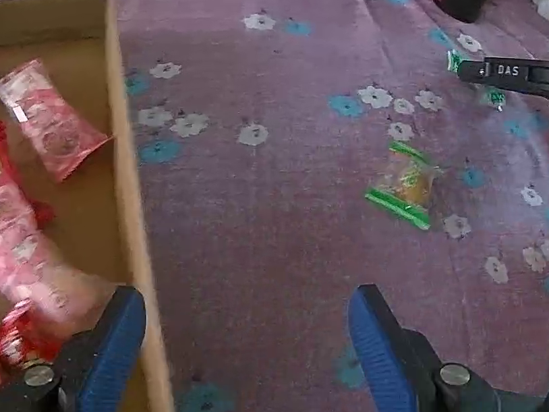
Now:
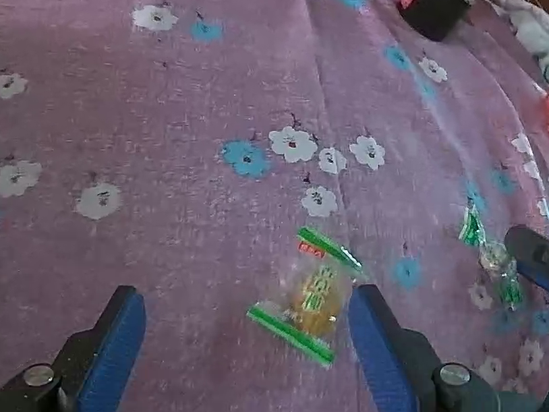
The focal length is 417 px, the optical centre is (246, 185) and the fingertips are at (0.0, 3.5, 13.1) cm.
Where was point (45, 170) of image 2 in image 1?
[210, 119]
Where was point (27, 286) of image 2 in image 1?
[214, 188]
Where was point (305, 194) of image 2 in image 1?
[389, 127]
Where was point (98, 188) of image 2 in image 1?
[251, 127]
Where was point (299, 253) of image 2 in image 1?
[393, 160]
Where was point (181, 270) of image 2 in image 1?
[316, 173]
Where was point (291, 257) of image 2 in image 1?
[388, 163]
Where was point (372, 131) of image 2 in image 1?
[430, 87]
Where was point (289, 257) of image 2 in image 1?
[387, 163]
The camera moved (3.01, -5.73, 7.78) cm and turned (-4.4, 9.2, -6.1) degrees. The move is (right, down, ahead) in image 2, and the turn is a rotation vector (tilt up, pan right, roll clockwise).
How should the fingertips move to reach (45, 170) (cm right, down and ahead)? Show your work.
Match in image 1: (210, 119)
Lens distortion: too large to triangulate
Depth by eye ~ 16.4 cm
Right of the camera ~ -8.6 cm
Down from the camera ~ -0.7 cm
From the fingertips = (right, down, depth) - fingertips = (-8.6, -0.7, 16.4) - (0.0, 3.5, 13.1) = (-8.6, -4.2, 3.3) cm
Between the fingers? no
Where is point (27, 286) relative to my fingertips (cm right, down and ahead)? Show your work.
Match in image 1: (214, 188)
Lens distortion: too large to triangulate
Depth by eye ~ 13.9 cm
Right of the camera ~ -8.3 cm
Down from the camera ~ 3.8 cm
From the fingertips = (right, down, depth) - fingertips = (-8.3, 3.8, 13.9) - (0.0, 3.5, 13.1) = (-8.3, 0.3, 0.8) cm
Between the fingers? no
